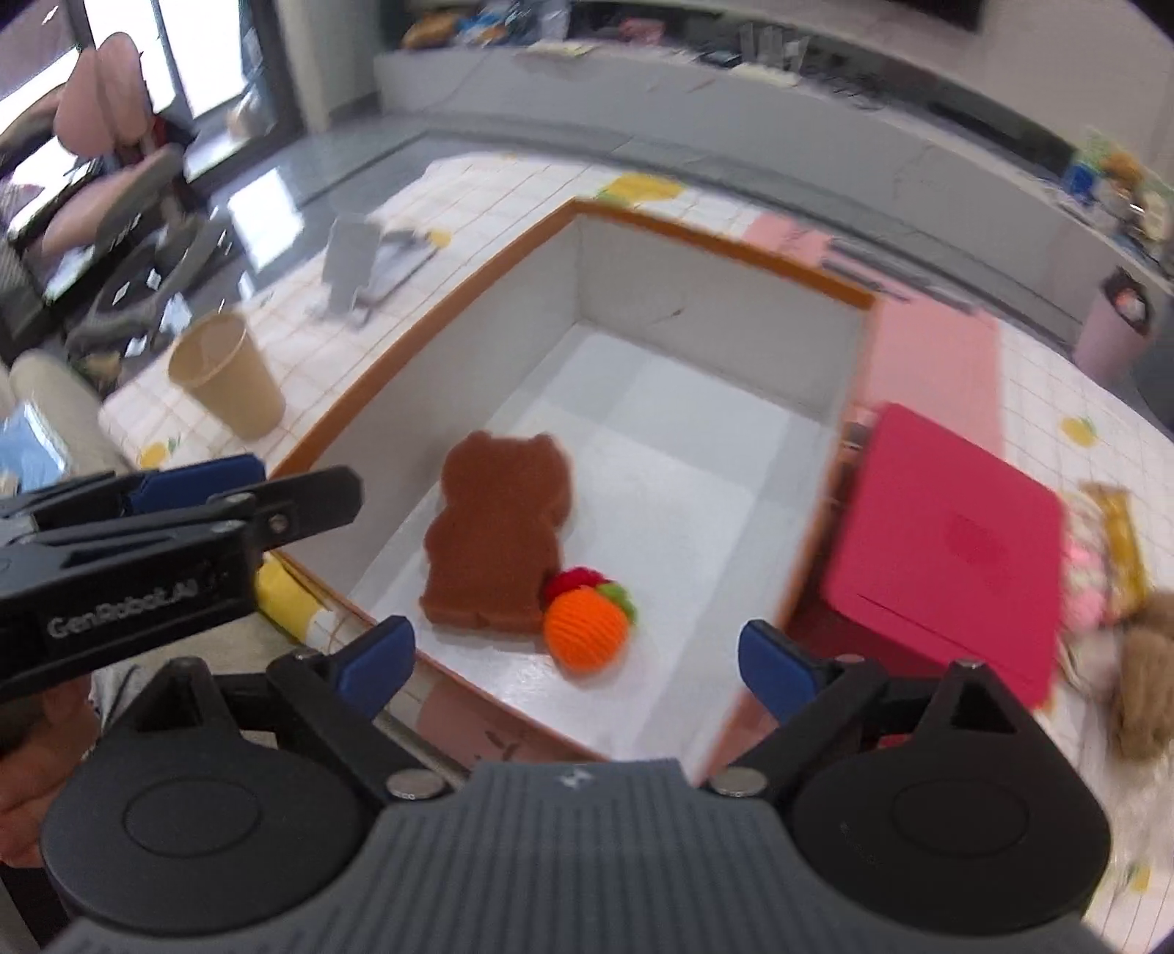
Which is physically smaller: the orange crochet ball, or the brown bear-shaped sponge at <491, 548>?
orange crochet ball

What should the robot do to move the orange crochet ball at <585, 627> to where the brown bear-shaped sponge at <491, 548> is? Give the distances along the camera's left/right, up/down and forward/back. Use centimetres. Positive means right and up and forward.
(-4.8, 3.5, 2.6)

